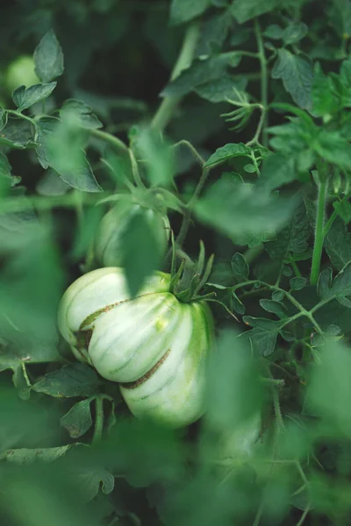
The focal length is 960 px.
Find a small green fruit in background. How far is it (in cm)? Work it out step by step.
Location: (21, 74)
Endpoints: (8, 90), (32, 58)
Size in pixels = √((32 - 8)² + (90 - 58)²) = 40 px
True size ≈ 3.1 cm
Depth = focal length × true size / size in pixels = 960 × 3.1 / 40 = 74.4 cm
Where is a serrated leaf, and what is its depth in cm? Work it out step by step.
Location: (242, 210)
Endpoints: (196, 205), (289, 216)
Size in pixels = √((289 - 196)² + (216 - 205)²) = 94 px
True size ≈ 4.2 cm
Depth = focal length × true size / size in pixels = 960 × 4.2 / 94 = 42.9 cm
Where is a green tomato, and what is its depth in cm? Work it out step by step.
Location: (140, 343)
Endpoints: (75, 281), (202, 399)
Size in pixels = √((202 - 75)² + (399 - 281)²) = 173 px
True size ≈ 9.9 cm
Depth = focal length × true size / size in pixels = 960 × 9.9 / 173 = 54.9 cm
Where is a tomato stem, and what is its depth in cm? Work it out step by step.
Location: (318, 224)
Endpoints: (315, 284), (321, 160)
Size in pixels = √((321 - 315)² + (284 - 160)²) = 124 px
True size ≈ 6.9 cm
Depth = focal length × true size / size in pixels = 960 × 6.9 / 124 = 53.4 cm
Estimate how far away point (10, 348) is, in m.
0.587
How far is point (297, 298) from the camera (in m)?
0.574
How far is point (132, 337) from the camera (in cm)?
54.5
